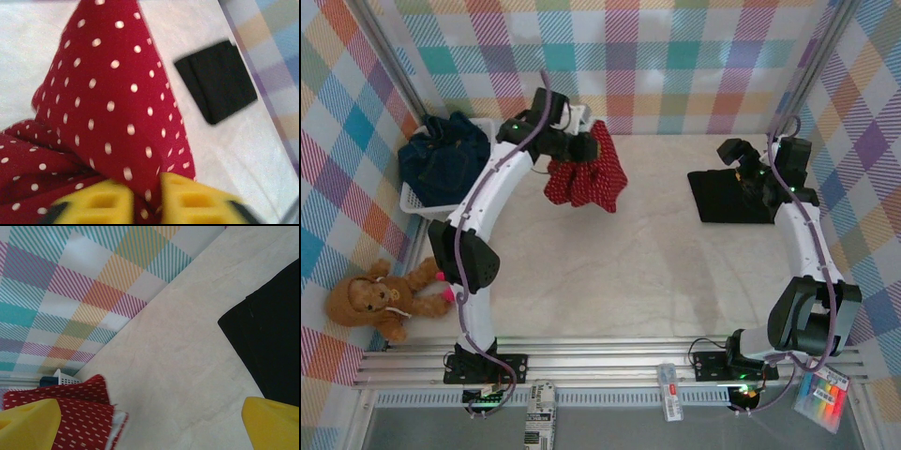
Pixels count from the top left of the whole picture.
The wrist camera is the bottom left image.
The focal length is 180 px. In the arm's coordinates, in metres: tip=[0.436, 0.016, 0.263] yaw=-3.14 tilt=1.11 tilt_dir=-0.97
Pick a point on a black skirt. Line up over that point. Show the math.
Black skirt: pixel (271, 342)
Going straight down, the gripper lands at: (289, 408)
Error right in the picture ~ 0.003 m
Error up in the picture ~ 0.090 m
Picture right, in the arm's axes = (cos(yaw), sin(yaw)) = (cos(-3.14), sin(-3.14)) = (-1.000, -0.002)
Picture up, in the arm's axes = (-sin(yaw), cos(yaw)) = (0.002, -1.000)
Move = error right * picture right + error up * picture up = 0.003 * (-1.000, -0.002) + 0.090 * (0.002, -1.000) = (-0.003, -0.090) m
New position = tip + move = (0.436, 0.016) + (-0.003, -0.090) = (0.433, -0.074) m
Distance to move = sqrt((-0.003)**2 + (-0.090)**2) = 0.090 m
Lined up already (within 0.02 m)? 0.090 >= 0.02, so no
